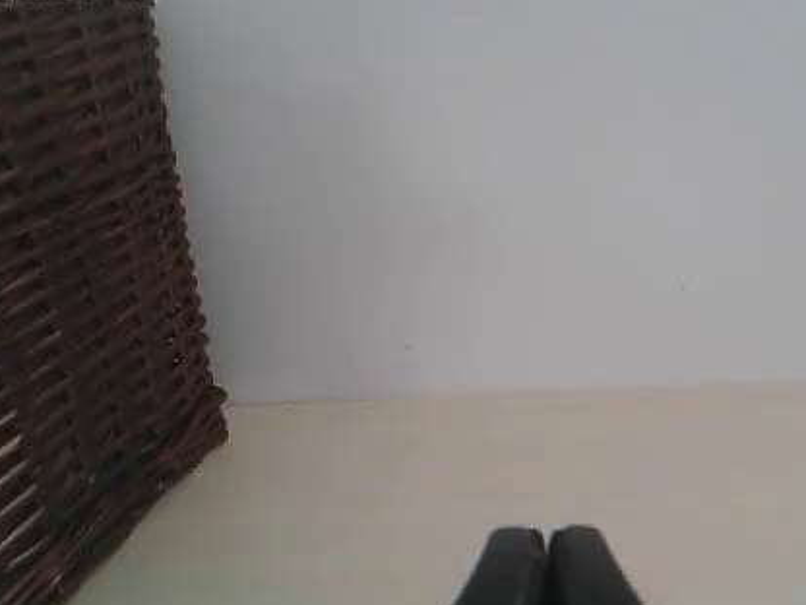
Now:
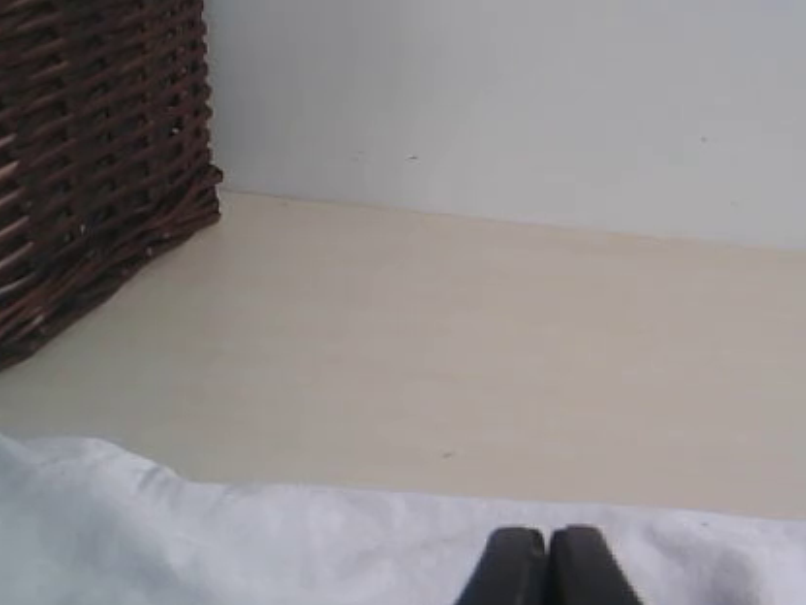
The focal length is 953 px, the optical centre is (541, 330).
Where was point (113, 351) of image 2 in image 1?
[131, 600]
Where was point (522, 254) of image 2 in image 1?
[524, 426]
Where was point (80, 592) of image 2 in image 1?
out of view
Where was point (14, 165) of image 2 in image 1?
[19, 438]
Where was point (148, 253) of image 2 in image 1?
[159, 487]
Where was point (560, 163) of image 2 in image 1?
[549, 331]
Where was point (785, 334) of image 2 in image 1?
[795, 472]
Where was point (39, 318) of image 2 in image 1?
[57, 579]
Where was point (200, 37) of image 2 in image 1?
[190, 272]
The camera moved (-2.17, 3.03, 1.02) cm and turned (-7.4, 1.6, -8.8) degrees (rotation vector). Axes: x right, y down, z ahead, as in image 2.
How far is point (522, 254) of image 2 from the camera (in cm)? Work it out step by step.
Match in image 1: (524, 426)
Lens distortion: small
With the camera's turn undone = (524, 426) rotated by (7.4, -1.6, 8.8) degrees = (493, 297)
Parallax in y = 297 - 254 = 43 px
Pixels from centre = 297 - 330 = -33 px
Depth = (focal length × move down - pixels from centre × move ahead) / parallax = (953 × 3.03 - (-33) × 1.02) / 43 = (2887.59 - (-33.66)) / 43 = 2921.25 / 43 = 67.9 cm
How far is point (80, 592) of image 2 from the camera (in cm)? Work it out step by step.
Match in image 1: out of view, so can't triangulate
Depth ≈ 35.0 cm
